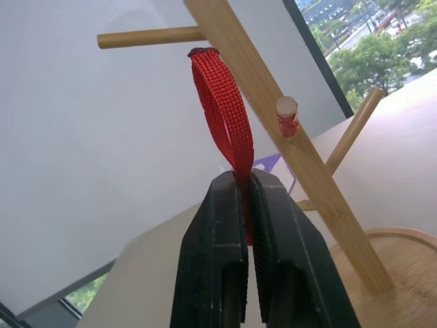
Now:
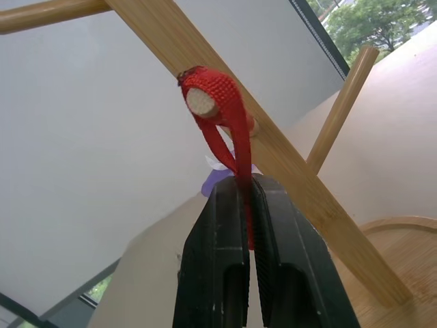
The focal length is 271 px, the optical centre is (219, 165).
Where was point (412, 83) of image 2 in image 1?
[404, 123]
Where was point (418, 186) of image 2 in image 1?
[404, 206]
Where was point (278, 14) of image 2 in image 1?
[291, 50]
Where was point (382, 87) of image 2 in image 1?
[378, 123]
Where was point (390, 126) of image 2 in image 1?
[384, 157]
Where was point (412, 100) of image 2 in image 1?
[403, 137]
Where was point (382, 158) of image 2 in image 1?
[375, 182]
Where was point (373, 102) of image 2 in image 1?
[370, 136]
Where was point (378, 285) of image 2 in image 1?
[369, 273]
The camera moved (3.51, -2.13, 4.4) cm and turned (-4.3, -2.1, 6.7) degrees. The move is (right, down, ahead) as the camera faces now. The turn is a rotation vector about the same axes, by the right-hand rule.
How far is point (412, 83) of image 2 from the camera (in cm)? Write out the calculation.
Same point in image 1: (404, 123)
Lens distortion: too large to triangulate
Depth ≈ 37.2 cm
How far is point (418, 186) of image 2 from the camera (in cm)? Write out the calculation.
Same point in image 1: (404, 206)
Lens distortion: small
With the camera's turn undone = (404, 206) rotated by (4.3, 2.1, -6.7) degrees = (420, 163)
Shift in y = 163 - 186 = -23 px
Pixels from centre = 163 - 165 = -2 px
Depth = (focal length * move down - pixels from centre * move ahead) / shift = (271 * (-2.13) - (-2) * 4.4) / (-23) = (-577.23 - (-8.8)) / (-23) = -568.43 / (-23) = 24.7 cm
